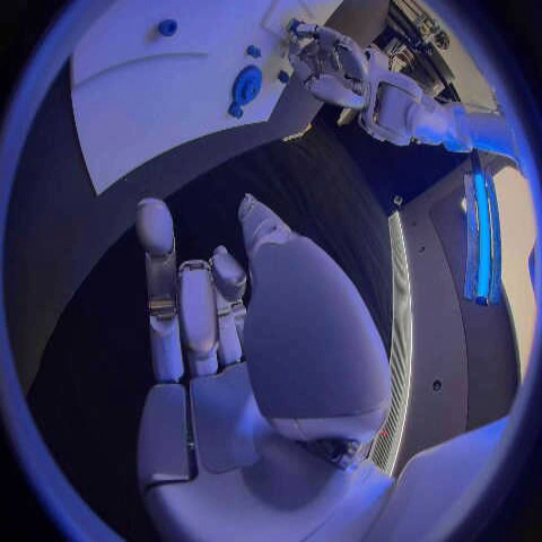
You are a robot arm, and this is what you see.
How do pixel [168, 149] and pixel [221, 131] compare, which is closer to the camera?
Pixel [168, 149].
Which of these is closer to the viewer: pixel [229, 106] or pixel [178, 181]?
Pixel [229, 106].
Checking: how far is pixel [151, 150] from pixel [185, 136]? Round it.
0.06 m.
